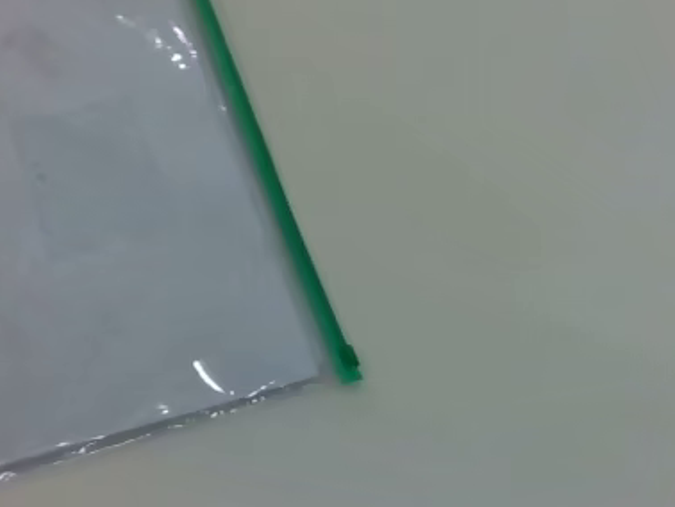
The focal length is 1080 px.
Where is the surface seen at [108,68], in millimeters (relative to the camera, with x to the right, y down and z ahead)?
(-129, -104, 632)

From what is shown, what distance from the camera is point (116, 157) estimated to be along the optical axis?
1.951 feet

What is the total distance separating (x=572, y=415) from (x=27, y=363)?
26.1 cm

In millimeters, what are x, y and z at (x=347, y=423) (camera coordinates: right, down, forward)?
(5, 81, 511)

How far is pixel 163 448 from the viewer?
0.498 metres

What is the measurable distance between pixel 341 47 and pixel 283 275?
169 millimetres

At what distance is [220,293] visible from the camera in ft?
1.800

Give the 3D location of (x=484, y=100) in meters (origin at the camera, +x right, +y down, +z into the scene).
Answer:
(0.086, -0.089, 0.639)

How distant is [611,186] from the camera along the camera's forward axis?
1.992ft

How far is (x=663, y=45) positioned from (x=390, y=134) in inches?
7.51

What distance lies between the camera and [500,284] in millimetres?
563

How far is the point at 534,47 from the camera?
66.7 cm

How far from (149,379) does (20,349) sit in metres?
0.063

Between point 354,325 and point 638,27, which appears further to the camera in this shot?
point 638,27

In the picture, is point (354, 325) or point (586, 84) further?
point (586, 84)

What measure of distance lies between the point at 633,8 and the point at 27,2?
0.369 metres

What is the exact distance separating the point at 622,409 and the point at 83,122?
1.067 ft

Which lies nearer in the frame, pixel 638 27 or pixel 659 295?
pixel 659 295

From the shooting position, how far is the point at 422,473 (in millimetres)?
498

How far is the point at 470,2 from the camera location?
0.687 metres

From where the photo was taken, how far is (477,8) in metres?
0.684
